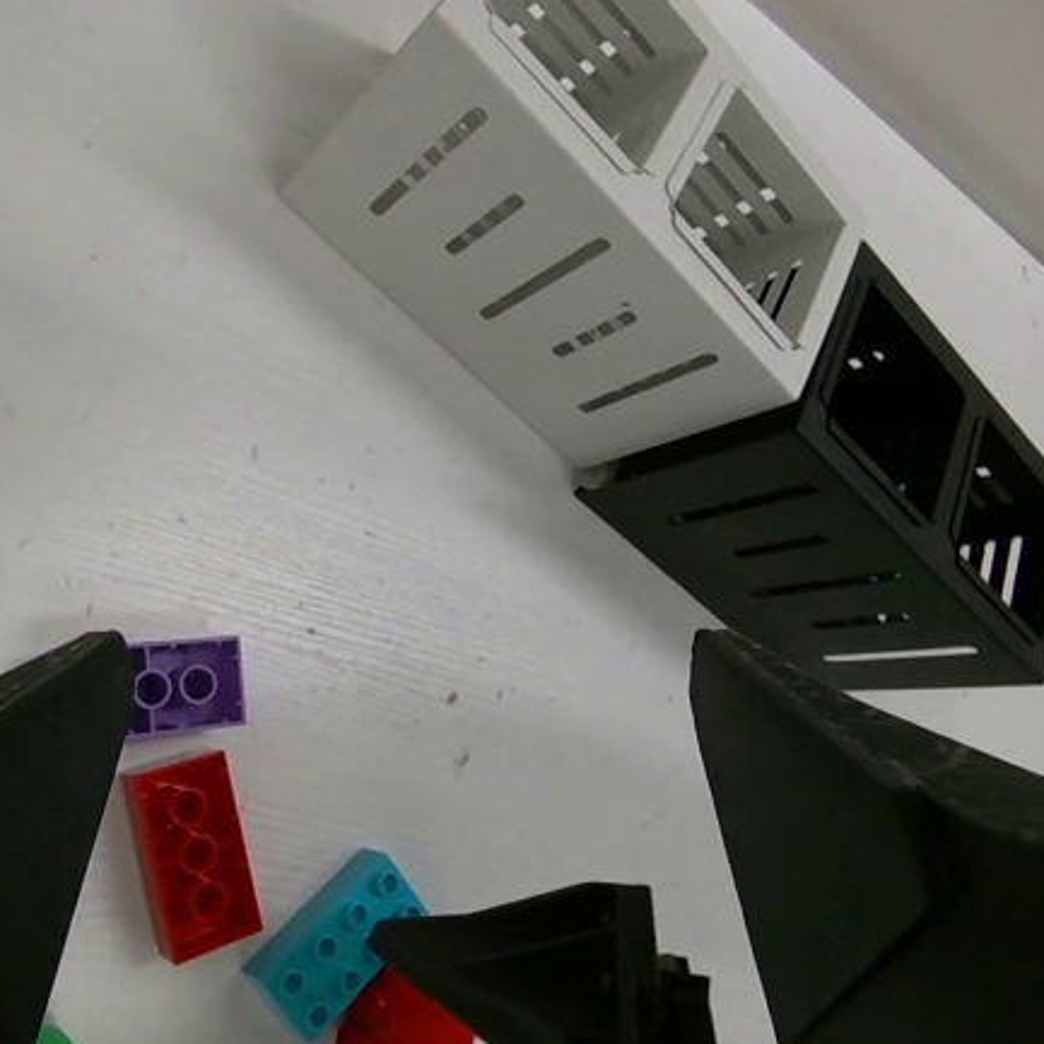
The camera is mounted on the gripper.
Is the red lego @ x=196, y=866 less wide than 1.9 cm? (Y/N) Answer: N
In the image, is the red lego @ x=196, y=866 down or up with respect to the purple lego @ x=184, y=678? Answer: down
